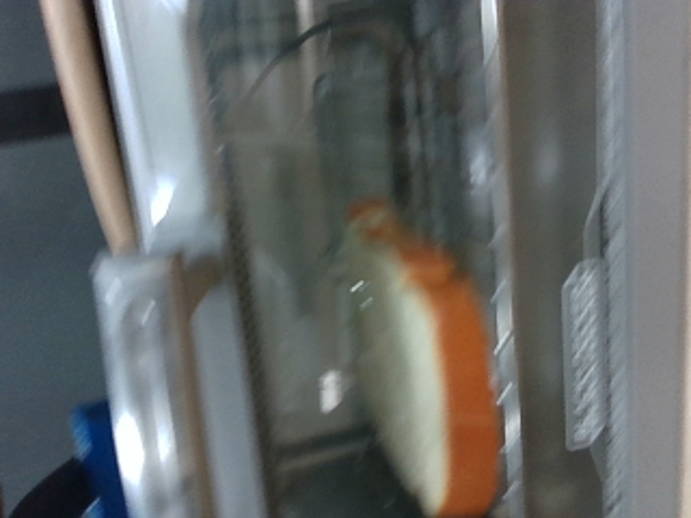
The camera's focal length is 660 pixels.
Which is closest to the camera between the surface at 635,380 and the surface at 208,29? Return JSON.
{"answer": "surface at 208,29"}

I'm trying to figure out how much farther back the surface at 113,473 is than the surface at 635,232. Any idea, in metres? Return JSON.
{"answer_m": 0.062}

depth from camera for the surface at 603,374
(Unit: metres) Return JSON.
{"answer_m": 0.239}

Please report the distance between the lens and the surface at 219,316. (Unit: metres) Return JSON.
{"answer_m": 0.213}

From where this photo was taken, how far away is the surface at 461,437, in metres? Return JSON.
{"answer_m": 0.238}

